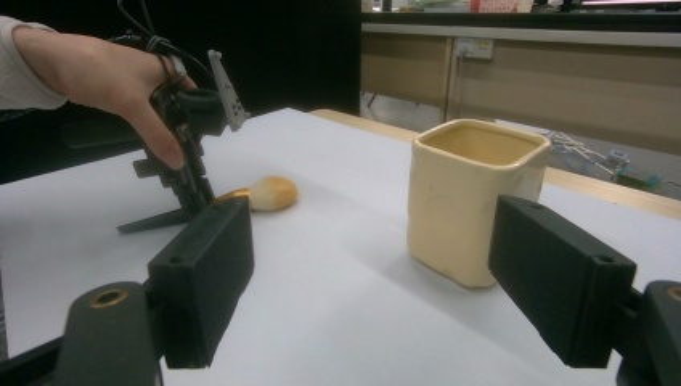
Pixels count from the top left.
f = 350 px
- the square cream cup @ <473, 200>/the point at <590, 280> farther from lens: the square cream cup @ <473, 200>
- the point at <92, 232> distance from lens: 38.1 cm
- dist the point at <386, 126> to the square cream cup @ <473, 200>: 46.6 cm
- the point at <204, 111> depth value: 31.4 cm
